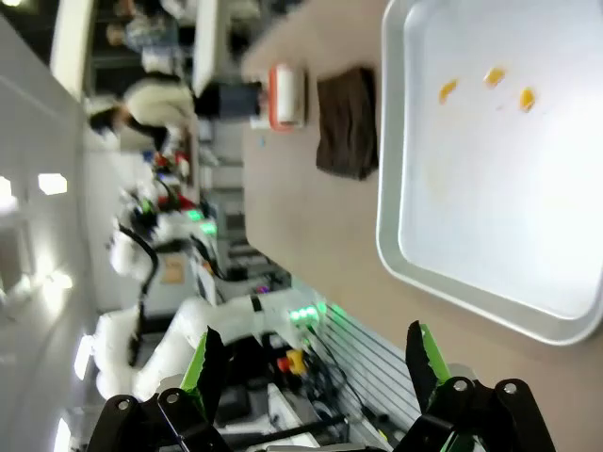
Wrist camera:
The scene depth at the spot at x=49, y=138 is 3.48m.
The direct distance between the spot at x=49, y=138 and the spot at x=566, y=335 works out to 4.95m.
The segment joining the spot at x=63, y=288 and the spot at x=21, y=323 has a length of 1.47m.
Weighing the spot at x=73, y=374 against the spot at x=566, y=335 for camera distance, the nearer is the spot at x=566, y=335.
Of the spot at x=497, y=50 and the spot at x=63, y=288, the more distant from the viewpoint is the spot at x=63, y=288.
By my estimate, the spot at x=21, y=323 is 2.26m from the camera.
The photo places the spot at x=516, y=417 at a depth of 0.07m.
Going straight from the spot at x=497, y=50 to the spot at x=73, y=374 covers 4.58m.
